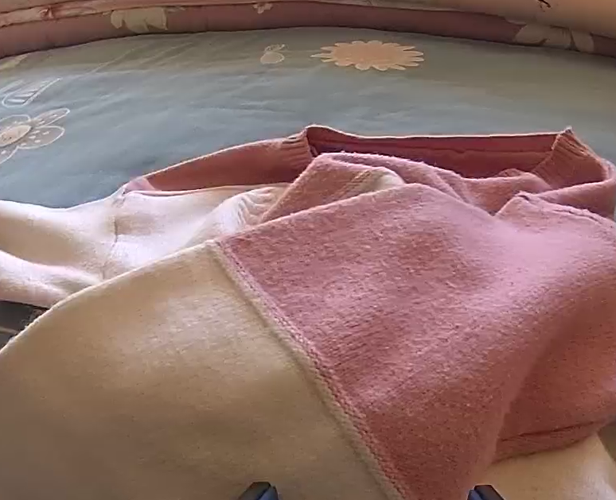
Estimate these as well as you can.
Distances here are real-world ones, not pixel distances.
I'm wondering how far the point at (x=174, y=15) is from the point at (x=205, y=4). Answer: 2.7 inches
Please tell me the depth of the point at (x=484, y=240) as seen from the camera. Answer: 8.9 inches
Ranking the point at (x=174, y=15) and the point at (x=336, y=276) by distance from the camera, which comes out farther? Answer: the point at (x=174, y=15)
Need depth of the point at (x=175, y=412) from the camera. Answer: 5.5 inches
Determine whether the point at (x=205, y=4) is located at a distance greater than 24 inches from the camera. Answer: yes
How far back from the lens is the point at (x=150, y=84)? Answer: 29.6 inches
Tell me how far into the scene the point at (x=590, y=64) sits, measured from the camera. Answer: 30.1 inches
